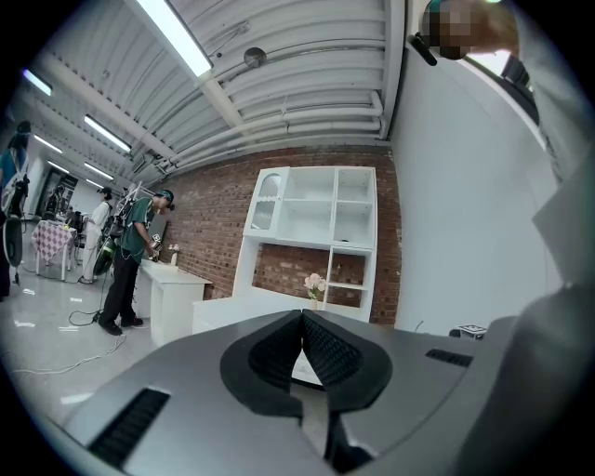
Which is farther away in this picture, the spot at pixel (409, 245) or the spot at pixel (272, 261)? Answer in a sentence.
The spot at pixel (272, 261) is further.
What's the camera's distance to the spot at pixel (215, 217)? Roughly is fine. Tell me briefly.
169 cm.
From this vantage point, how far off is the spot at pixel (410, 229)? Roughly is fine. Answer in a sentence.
I'd estimate 95 cm.
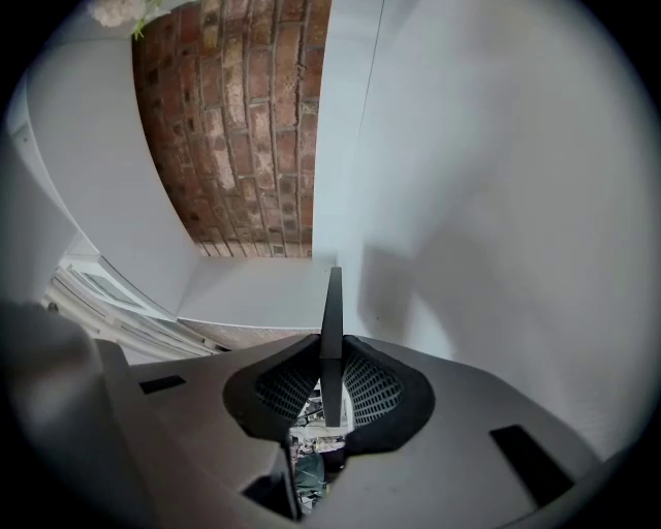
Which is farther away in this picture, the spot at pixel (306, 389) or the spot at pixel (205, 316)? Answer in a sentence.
The spot at pixel (205, 316) is further.
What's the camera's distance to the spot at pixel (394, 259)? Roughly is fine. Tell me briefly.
16 cm.
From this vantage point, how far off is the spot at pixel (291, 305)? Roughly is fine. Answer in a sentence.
I'd estimate 43 cm.
